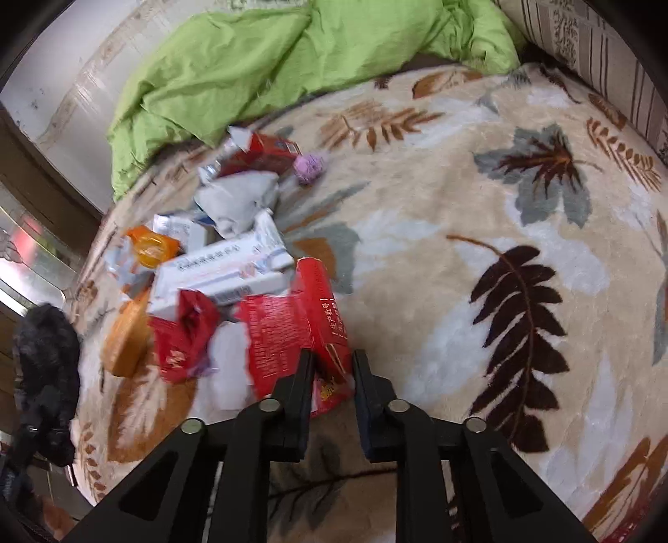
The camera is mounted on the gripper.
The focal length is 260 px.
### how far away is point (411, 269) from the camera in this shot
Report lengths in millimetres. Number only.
152

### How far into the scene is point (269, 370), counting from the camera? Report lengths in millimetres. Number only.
132

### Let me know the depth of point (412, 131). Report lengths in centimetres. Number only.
22.2

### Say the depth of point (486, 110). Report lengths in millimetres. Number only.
193

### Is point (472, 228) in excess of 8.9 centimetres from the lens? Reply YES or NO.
YES.

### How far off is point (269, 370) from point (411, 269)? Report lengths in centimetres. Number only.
10.2

